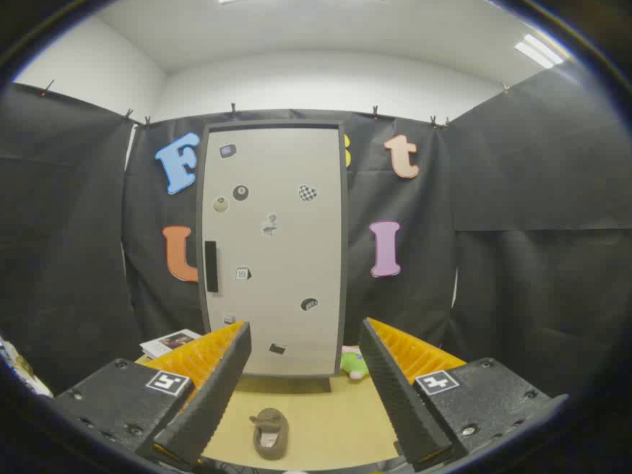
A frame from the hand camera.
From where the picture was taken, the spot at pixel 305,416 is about 42.9 centimeters away.
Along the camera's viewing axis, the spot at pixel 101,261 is 82.4 centimeters out.
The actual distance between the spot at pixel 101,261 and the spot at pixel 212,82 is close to 144.6 centimeters.
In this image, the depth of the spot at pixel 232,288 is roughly 53.2 centimeters.
